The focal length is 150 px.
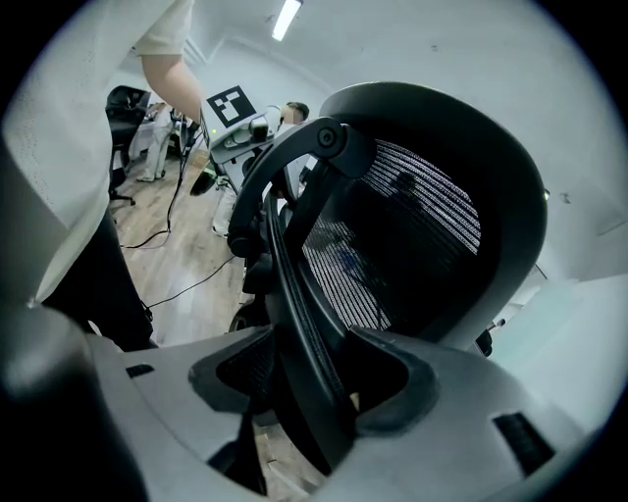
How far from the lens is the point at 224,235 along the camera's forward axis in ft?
4.688

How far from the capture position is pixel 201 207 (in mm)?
1549

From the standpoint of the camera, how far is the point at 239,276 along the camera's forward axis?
3.999 feet

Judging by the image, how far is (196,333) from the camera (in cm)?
71.1

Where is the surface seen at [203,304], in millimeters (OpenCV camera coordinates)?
(-770, 367, 869)

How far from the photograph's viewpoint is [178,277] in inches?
34.07

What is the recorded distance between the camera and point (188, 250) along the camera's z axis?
1.073 metres

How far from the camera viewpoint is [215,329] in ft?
2.653

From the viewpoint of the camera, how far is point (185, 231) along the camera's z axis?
1.181 m

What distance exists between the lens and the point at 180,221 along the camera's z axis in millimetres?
1221
